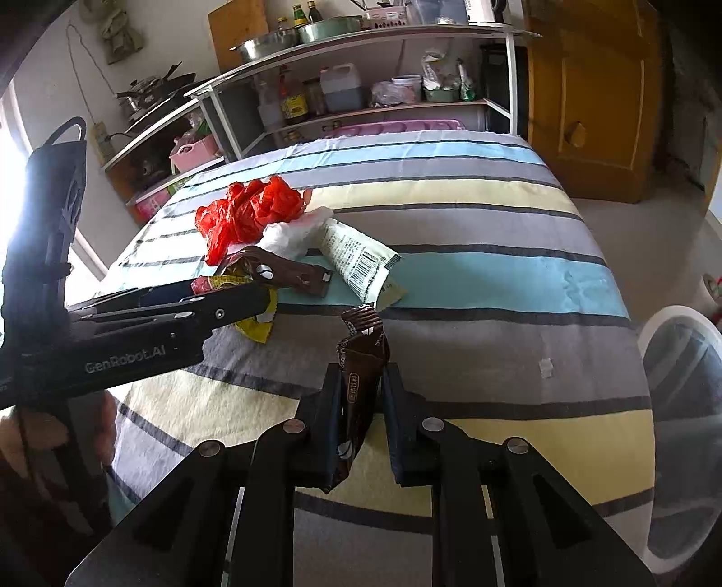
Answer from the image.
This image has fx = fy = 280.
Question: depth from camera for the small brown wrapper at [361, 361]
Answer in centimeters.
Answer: Approximately 11.8 cm

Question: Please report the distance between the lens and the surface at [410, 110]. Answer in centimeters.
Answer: Approximately 93.4 cm

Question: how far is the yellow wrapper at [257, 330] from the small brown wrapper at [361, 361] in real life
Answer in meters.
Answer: Approximately 0.071 m

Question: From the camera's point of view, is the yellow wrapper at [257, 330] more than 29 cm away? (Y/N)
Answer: N

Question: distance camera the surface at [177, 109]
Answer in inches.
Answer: Approximately 25.7 in

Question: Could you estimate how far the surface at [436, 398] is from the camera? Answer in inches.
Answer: Approximately 4.6 in

